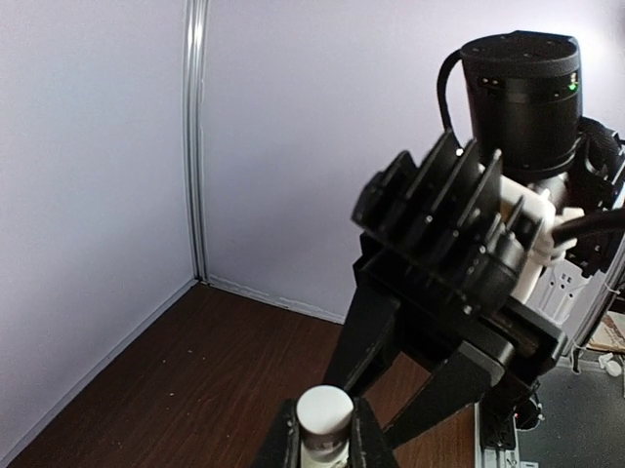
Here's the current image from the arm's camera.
Q: How far does the spot at pixel (343, 81) lie from the point of view of this shot? In m, please. Digits only.
A: 0.572
Q: How far is the spot at pixel (191, 455) from where the picture was taken? In m, please. Digits only.
A: 0.411
Q: Find the depth of the spot at pixel (596, 316). In m, please. Digits only.
A: 0.573
Q: How far is the spot at pixel (317, 453) away from the spot at pixel (60, 381)? In m, please. Digits only.
A: 0.639
Q: Tell me the distance from the camera to the spot at pixel (493, 441). In m, please. Digits only.
A: 0.456
Q: What's nearer the camera in this picture, the spot at pixel (60, 381) or the spot at pixel (145, 184)?
A: spot at pixel (60, 381)
Q: In this picture, how far from the camera is the spot at pixel (317, 453)? In m, please. Digits only.
A: 0.084
